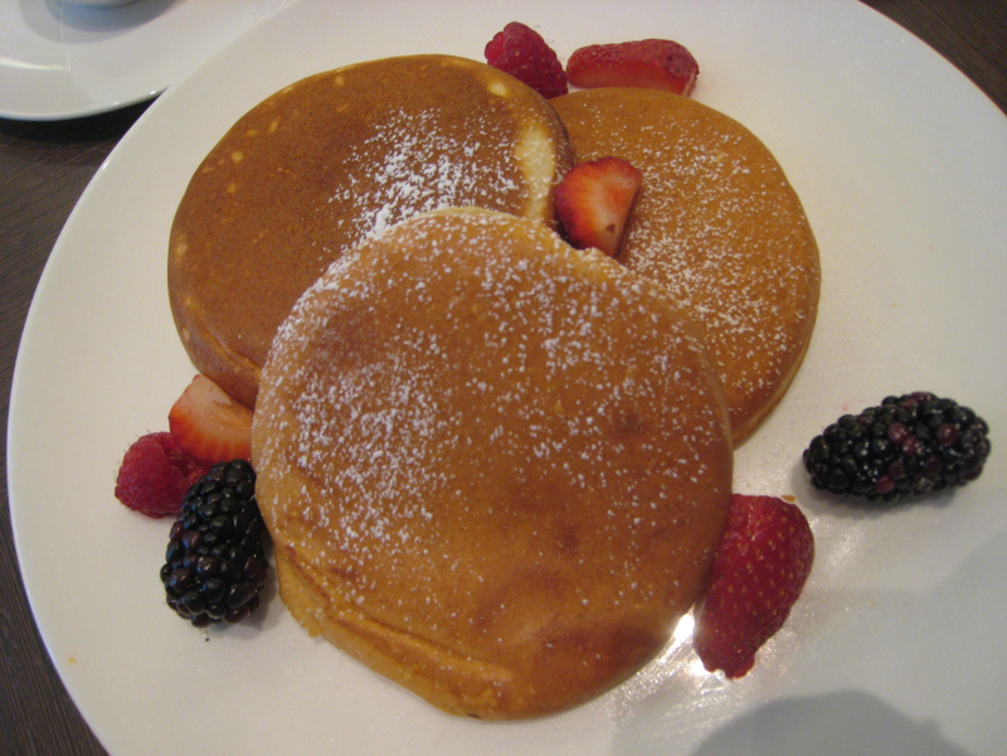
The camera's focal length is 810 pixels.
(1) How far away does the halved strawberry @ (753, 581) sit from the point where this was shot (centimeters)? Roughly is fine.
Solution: It's about 15 centimeters away.
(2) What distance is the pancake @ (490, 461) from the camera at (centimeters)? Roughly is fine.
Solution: The camera is 15 centimeters from the pancake @ (490, 461).
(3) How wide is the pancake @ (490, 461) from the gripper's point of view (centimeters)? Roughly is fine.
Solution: I'd say 10 centimeters.
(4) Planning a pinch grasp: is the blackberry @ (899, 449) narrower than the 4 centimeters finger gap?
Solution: Yes.
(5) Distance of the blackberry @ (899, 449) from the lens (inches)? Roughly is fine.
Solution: It's about 6 inches away.
